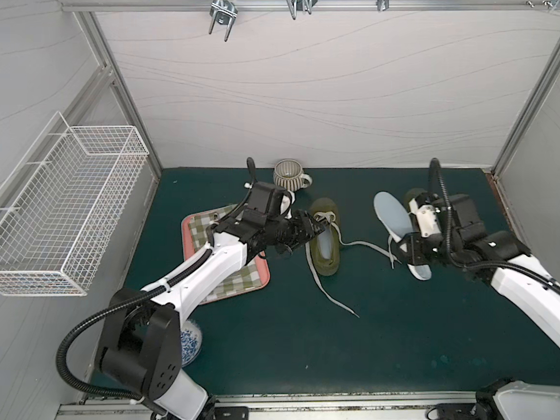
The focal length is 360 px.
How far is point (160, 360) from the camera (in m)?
0.44
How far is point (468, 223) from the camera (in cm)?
61.1
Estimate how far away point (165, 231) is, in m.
1.06
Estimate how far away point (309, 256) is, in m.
1.03
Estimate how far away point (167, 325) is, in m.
0.43
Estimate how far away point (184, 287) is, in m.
0.49
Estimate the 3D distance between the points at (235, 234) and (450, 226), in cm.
37.0
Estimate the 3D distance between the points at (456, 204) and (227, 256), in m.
0.39
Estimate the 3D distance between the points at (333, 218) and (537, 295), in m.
0.58
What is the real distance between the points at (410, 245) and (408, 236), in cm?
1.9
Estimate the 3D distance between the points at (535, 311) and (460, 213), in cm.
18.2
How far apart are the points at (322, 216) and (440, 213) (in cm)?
43.2
